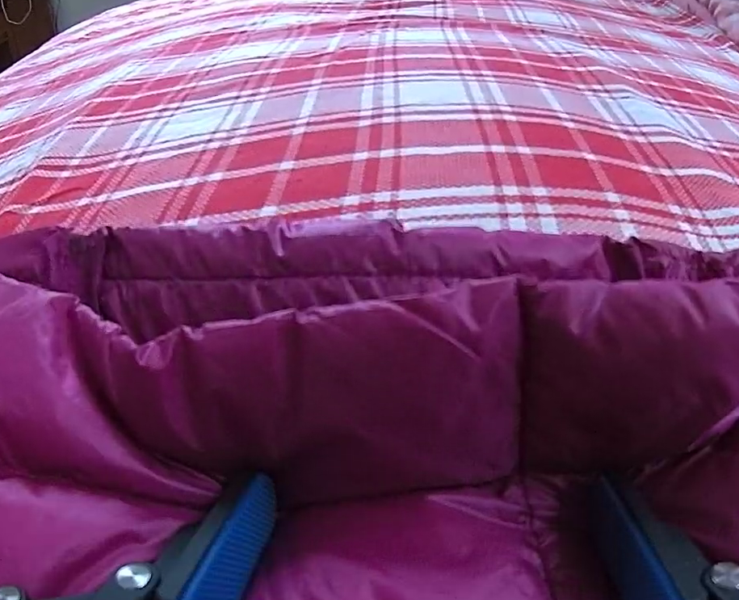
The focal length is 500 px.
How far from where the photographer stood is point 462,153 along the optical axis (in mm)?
249

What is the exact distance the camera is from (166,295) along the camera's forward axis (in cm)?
13.2

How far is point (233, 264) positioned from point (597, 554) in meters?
0.117

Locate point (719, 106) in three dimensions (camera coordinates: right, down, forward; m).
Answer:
(0.303, -0.183, 0.337)

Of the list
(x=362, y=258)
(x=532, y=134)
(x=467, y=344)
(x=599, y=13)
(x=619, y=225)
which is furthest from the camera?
(x=599, y=13)

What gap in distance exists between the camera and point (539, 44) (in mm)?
420

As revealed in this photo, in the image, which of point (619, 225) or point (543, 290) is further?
point (619, 225)

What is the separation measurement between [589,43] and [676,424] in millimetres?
502

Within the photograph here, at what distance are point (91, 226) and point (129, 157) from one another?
7.6 centimetres

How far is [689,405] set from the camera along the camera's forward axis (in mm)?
91

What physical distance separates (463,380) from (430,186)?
5.70 inches

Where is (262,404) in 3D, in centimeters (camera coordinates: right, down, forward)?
(-2.3, 2.2, 10.4)

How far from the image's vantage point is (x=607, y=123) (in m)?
0.285

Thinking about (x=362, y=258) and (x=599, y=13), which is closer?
(x=362, y=258)

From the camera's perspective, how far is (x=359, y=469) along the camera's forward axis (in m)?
0.106

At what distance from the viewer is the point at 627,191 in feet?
0.730

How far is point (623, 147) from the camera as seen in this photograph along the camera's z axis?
26.0cm
